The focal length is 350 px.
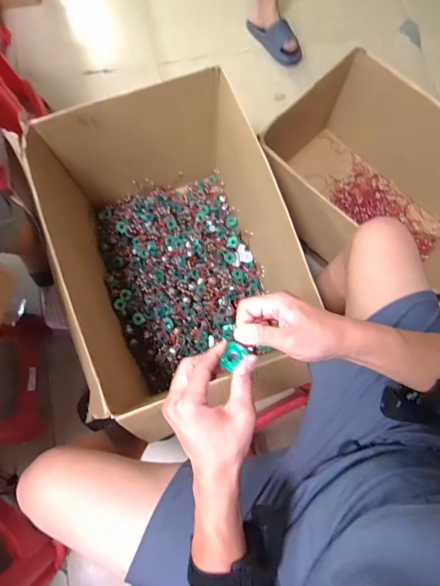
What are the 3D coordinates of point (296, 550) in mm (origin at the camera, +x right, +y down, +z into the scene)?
(85, 285, 390)

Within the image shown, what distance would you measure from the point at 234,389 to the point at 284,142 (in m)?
0.838

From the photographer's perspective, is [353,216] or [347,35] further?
[347,35]

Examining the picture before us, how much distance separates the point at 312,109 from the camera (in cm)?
98.1

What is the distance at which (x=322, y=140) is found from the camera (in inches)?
48.95

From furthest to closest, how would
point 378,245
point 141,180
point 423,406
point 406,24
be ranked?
1. point 406,24
2. point 141,180
3. point 378,245
4. point 423,406

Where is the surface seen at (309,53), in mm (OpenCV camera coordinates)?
(344, -924, 1336)

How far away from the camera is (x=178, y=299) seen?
1.015 meters

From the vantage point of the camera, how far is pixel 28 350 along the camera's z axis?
105.4 cm

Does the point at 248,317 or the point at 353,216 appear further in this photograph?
the point at 353,216

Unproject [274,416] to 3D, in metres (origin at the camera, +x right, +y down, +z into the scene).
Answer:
(0.142, 0.324, 0.920)

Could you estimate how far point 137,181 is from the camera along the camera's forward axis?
1.067 meters

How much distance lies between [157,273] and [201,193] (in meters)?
0.333

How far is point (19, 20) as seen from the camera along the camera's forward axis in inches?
51.19

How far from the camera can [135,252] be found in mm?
1066

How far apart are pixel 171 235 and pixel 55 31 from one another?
40.33 inches

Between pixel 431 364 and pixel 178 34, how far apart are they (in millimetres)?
1503

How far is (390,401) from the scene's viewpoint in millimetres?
413

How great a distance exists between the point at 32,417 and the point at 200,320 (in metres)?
0.566

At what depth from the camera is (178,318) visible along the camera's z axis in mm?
1002

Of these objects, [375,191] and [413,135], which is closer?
[375,191]

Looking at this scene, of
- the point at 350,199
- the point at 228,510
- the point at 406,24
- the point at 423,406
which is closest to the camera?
the point at 228,510

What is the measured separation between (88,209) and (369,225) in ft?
2.516
